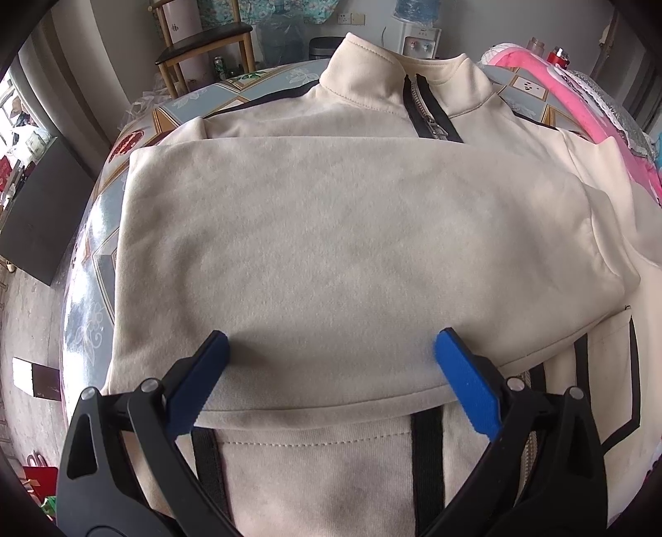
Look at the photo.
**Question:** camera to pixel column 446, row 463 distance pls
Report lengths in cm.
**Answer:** 8cm.

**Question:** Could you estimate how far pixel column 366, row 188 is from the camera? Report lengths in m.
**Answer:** 0.15m.

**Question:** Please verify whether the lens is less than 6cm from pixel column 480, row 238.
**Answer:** No.

